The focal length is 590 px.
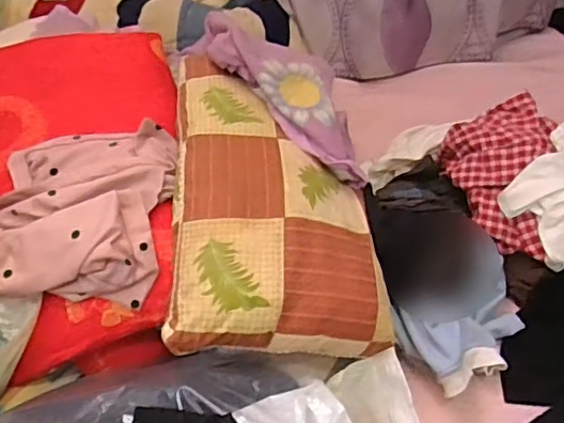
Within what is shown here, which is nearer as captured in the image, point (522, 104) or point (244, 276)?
point (244, 276)

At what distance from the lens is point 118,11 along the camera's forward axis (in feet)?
4.80

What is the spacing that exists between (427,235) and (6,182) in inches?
28.60

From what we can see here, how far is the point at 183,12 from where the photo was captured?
1.38 m

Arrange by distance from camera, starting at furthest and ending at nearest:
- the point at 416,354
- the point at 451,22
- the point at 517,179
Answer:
the point at 451,22 → the point at 517,179 → the point at 416,354

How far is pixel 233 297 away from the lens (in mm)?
776

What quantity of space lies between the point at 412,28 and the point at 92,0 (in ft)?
2.55

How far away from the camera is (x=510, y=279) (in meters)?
1.03

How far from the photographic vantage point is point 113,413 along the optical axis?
709 millimetres

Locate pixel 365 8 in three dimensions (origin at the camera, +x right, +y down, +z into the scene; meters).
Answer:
(0.197, -0.479, 1.394)

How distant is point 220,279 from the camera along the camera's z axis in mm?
787

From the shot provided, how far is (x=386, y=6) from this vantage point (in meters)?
1.37

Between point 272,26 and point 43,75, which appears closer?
point 43,75

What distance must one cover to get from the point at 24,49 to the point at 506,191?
922mm

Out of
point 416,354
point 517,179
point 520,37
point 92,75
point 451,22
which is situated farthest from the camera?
point 520,37

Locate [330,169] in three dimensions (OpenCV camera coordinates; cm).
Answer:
(7.9, -6.9, 96.5)

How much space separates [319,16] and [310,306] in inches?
34.34

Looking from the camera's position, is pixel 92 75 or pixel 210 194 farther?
pixel 92 75

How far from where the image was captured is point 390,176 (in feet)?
3.96

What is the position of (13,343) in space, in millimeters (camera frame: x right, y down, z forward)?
(-388, 191, 857)

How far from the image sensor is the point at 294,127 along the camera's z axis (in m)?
0.97

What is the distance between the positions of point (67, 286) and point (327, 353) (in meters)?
0.38

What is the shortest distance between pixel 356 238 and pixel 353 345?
0.513 feet
